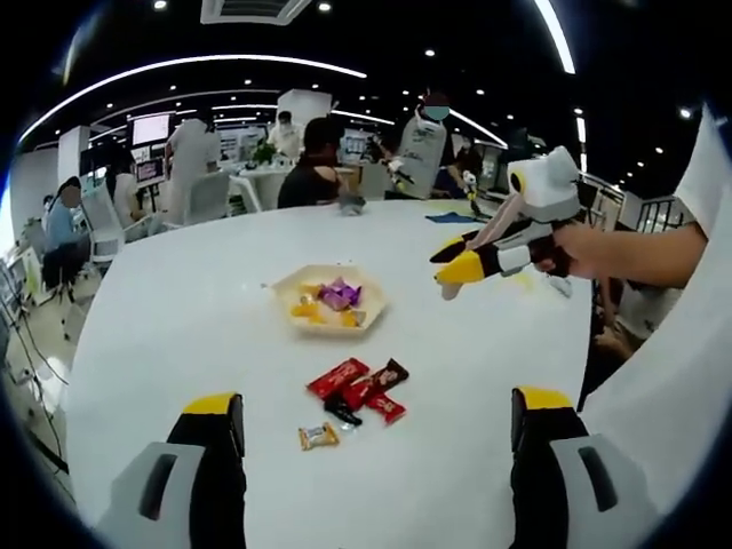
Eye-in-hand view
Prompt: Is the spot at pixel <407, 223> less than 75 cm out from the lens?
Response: No.

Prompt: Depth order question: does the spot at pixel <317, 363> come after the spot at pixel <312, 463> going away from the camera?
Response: Yes.

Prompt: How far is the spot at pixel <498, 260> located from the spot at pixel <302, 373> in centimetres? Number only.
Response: 27.8

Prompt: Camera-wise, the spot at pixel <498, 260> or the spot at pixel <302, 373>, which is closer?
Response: spot at pixel <498, 260>

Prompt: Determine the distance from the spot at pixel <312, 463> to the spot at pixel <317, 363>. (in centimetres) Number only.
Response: 15.0

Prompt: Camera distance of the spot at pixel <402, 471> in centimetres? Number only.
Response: 20.0

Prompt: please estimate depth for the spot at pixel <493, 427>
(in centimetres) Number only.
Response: 25.0

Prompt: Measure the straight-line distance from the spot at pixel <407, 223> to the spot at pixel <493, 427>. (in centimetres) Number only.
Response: 85.2

